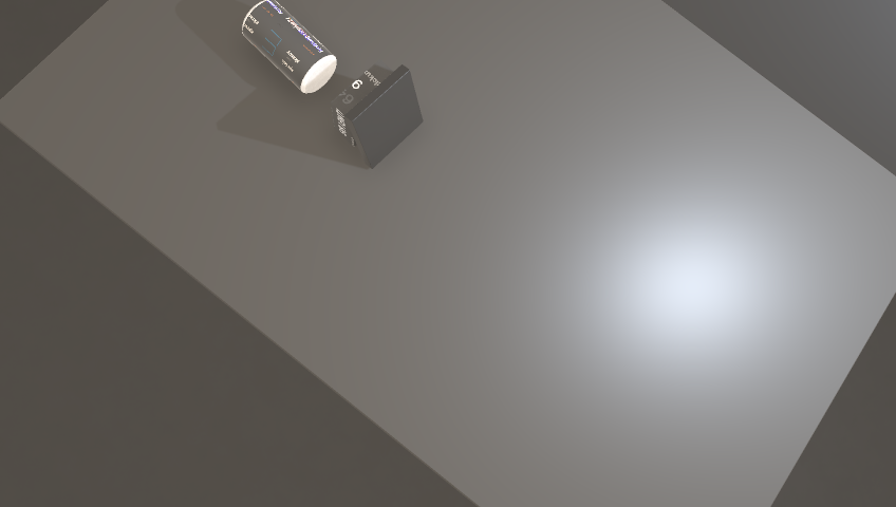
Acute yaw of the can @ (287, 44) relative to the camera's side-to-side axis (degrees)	44°
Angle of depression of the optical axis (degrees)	76°
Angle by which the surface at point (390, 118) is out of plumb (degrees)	19°
